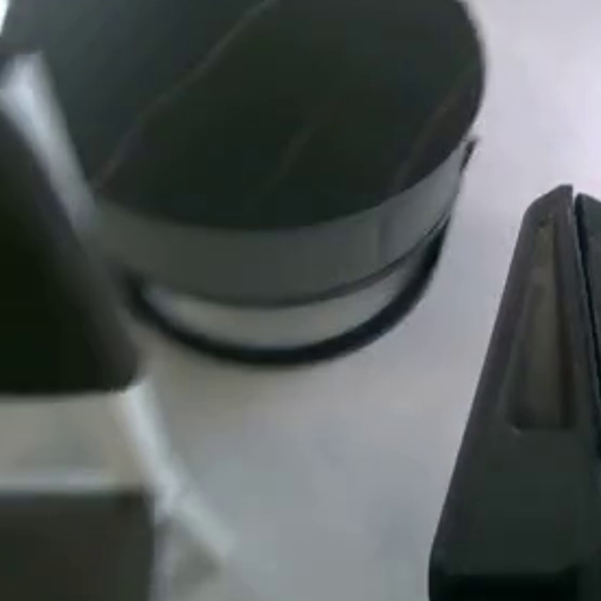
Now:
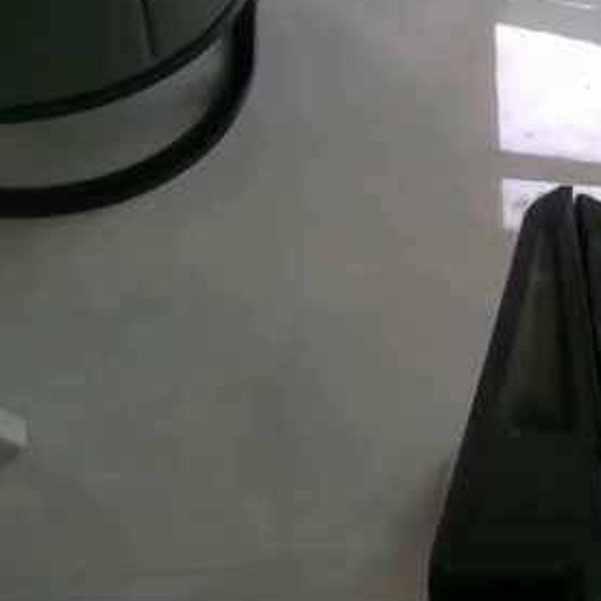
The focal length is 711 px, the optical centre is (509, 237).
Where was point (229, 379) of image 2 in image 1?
[389, 525]
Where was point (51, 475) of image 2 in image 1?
[241, 589]
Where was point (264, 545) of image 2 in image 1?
out of view
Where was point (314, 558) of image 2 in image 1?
out of view
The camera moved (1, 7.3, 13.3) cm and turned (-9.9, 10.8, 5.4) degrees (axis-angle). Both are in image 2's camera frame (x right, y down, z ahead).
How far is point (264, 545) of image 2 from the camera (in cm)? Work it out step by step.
Match in image 1: out of view, so can't triangulate
Depth by eye ≈ 70.8 cm
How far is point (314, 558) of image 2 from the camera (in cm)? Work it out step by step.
Match in image 1: out of view, so can't triangulate
Depth by eye ≈ 71.6 cm
